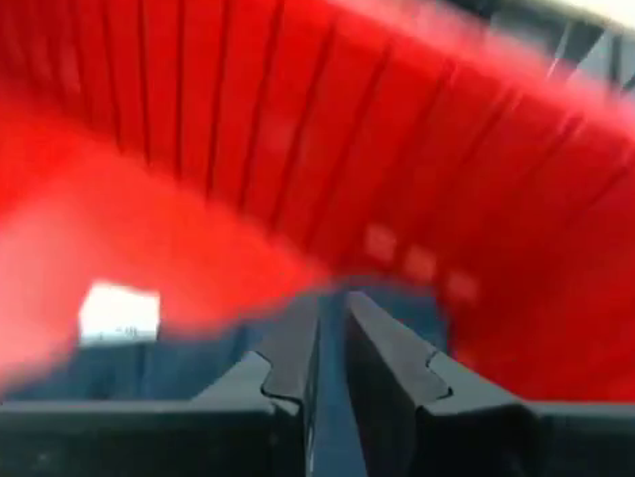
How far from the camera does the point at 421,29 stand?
0.18 m

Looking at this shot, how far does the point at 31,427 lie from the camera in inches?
1.28

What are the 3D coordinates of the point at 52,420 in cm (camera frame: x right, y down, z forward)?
(-2.1, 1.4, 3.3)

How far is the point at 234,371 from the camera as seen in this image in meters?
0.07

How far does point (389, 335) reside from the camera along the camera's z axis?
0.08 metres

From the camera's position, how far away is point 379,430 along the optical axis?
79 mm

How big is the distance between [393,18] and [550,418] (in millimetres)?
178

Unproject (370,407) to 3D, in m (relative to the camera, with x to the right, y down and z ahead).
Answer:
(0.010, 0.032, 0.084)

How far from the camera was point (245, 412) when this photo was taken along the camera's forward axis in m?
0.04

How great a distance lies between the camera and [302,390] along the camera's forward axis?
0.06m

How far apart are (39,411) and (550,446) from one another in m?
0.04

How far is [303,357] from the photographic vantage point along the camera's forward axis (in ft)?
0.23

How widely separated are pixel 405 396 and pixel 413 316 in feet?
0.68

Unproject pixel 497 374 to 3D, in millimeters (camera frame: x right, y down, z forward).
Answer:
(106, 81, 264)

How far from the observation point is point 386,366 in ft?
0.24

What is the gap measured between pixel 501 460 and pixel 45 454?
0.04 m

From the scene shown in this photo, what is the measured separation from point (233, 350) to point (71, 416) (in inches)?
9.48
